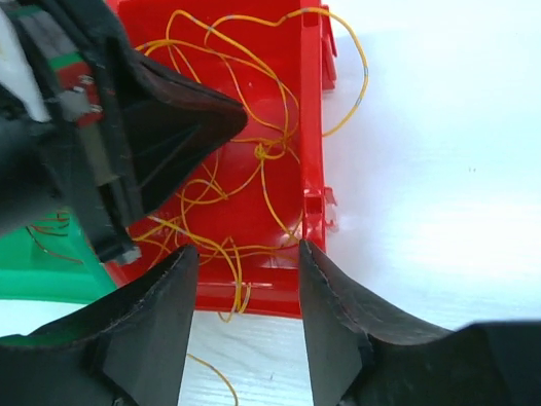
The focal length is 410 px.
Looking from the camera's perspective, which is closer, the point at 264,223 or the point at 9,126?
the point at 9,126

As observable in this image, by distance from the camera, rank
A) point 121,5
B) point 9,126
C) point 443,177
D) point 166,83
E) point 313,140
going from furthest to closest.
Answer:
point 443,177
point 121,5
point 313,140
point 166,83
point 9,126

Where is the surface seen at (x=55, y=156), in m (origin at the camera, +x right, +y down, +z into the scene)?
(-0.063, -0.014, 0.117)

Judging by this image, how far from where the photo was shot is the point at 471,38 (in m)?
0.253

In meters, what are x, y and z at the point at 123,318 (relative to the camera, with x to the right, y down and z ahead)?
(-0.029, 0.023, 0.080)

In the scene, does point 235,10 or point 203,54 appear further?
point 203,54

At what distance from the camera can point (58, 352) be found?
45 mm

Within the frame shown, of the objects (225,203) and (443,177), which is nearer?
(443,177)

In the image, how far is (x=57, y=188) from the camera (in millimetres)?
130

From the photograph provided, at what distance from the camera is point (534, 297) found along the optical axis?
225 mm

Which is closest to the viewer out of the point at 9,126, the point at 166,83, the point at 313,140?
the point at 9,126

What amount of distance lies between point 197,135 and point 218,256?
97mm

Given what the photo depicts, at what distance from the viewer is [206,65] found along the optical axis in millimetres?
265

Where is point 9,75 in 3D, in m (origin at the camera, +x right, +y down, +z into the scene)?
(-0.067, -0.033, 0.101)

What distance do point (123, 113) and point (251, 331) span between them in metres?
0.169

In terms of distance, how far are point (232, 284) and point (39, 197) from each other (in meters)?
0.118

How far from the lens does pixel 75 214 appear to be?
0.434 ft

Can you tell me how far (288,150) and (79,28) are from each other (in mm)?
170

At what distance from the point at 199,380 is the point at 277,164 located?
14.9 centimetres

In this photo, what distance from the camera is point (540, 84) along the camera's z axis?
0.786 feet

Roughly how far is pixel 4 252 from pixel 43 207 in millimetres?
178

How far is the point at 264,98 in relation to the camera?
0.276 m

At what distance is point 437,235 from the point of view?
0.791 feet
